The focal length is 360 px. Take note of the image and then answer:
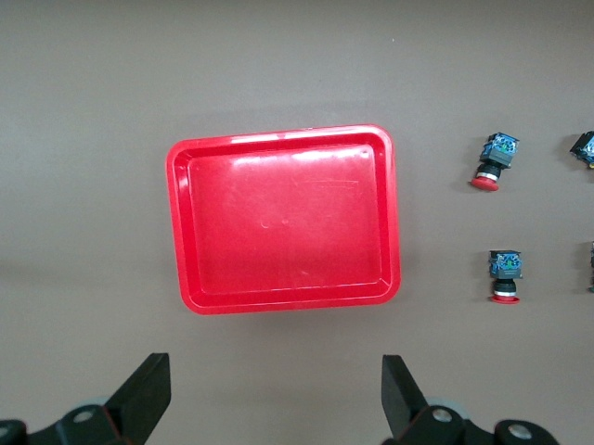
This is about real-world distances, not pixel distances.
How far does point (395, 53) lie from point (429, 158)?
162 mm

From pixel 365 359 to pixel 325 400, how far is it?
0.312ft

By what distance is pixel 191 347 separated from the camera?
0.582 m

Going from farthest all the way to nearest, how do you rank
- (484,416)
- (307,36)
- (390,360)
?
1. (484,416)
2. (307,36)
3. (390,360)

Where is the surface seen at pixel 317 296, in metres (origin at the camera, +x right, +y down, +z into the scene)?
(0.027, 0.106, 0.545)

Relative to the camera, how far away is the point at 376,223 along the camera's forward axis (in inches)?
21.53

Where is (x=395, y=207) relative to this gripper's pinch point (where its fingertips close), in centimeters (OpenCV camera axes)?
(14.9, -9.0, 35.5)

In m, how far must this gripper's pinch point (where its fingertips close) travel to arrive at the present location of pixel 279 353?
0.438

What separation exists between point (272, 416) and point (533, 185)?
0.548 meters

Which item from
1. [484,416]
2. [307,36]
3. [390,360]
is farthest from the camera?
[484,416]

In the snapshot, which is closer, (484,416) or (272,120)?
(272,120)

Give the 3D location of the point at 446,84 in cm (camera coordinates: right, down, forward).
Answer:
(21.5, -20.8, 52.4)

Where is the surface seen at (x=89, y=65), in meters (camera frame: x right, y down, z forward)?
(-0.318, -0.244, 0.540)

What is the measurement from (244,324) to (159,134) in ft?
1.065

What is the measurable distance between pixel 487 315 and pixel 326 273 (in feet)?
0.858

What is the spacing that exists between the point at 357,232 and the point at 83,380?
516mm

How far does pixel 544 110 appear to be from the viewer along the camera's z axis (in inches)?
20.58

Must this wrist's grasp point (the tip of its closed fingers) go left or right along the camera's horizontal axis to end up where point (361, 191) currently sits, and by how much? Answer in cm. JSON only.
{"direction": "right", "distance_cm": 10.3}

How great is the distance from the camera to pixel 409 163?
538mm

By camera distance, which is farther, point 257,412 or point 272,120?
point 257,412

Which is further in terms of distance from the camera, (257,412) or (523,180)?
(257,412)

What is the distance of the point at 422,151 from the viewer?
1.757ft

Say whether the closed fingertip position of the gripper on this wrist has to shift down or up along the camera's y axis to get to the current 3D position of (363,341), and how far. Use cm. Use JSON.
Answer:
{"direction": "down", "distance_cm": 12.1}

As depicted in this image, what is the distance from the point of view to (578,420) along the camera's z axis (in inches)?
22.42

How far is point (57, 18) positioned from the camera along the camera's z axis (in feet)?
1.752

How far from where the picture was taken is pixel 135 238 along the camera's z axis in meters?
0.566

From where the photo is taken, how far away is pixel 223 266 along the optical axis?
22.20 inches
